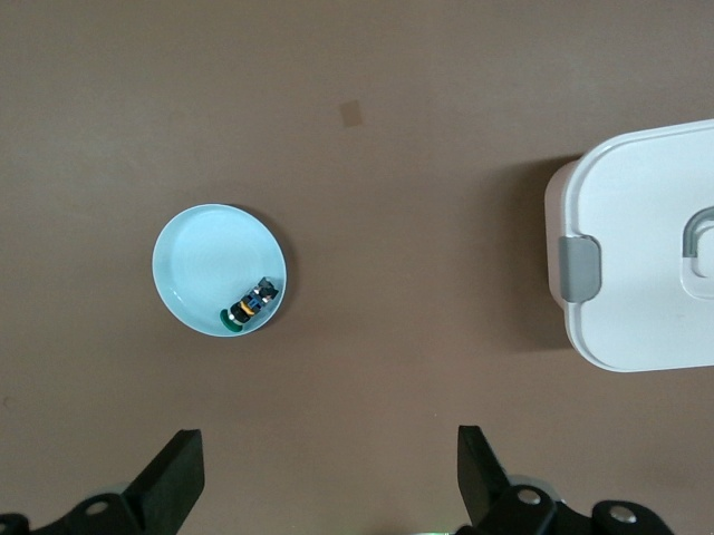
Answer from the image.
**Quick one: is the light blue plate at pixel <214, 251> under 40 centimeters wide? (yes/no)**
yes

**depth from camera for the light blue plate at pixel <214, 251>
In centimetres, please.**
59.2 centimeters

